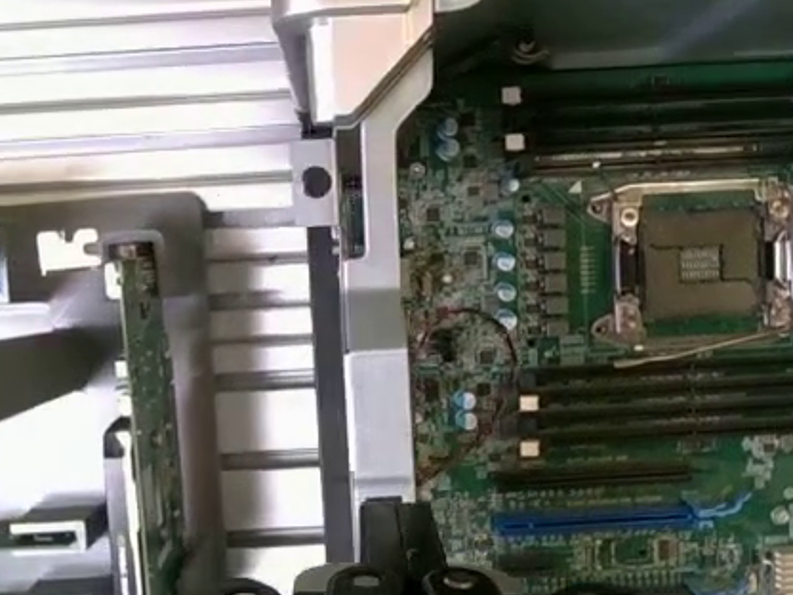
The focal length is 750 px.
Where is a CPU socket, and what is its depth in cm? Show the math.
Position in the image: (702, 252)
Edges: (612, 264), (789, 258)
Apparent span = sqrt((789 - 612)^2 + (264 - 258)^2) = 177 px
Actual span: about 7.9 cm
Distance from the camera = focal length * actual span / apparent span = 750 * 7.9 / 177 = 33.5 cm
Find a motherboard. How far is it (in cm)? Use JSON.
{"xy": [675, 294], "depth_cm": 34.4}
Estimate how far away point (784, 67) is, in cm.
33.6
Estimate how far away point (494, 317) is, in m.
0.346
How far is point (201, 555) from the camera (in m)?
0.354
